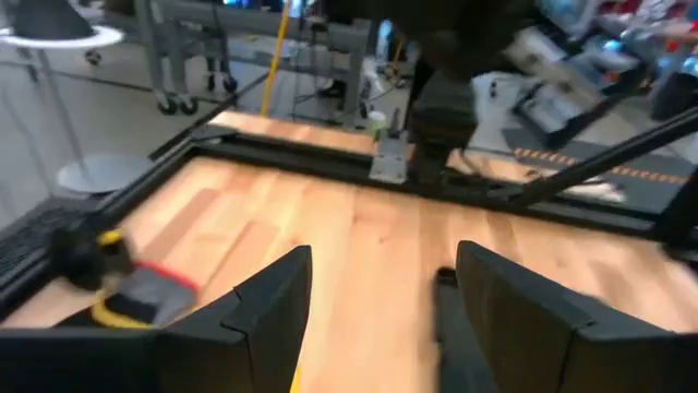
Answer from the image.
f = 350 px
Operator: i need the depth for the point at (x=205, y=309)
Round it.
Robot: 6 centimetres.
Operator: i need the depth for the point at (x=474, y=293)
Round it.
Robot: 9 centimetres.
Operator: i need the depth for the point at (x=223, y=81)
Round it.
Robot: 268 centimetres.
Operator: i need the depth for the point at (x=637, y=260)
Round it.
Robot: 47 centimetres.
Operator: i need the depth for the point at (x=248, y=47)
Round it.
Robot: 215 centimetres.
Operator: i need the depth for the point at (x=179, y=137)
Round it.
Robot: 206 centimetres.
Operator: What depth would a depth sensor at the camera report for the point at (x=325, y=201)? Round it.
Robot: 50 centimetres.
